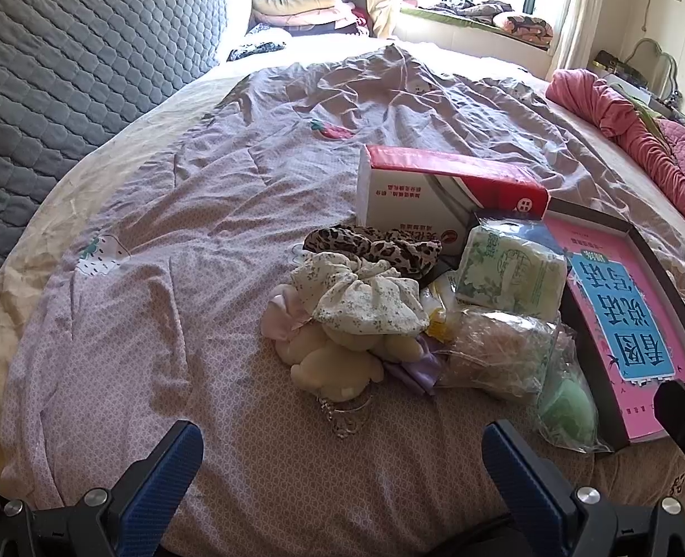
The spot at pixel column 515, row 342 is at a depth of 7.0 inches.
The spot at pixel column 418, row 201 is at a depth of 11.3 inches.
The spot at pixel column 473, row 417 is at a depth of 8.2 inches.
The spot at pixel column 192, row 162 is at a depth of 16.1 inches.
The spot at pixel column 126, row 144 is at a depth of 18.5 inches.
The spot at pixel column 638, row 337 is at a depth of 10.2 inches.
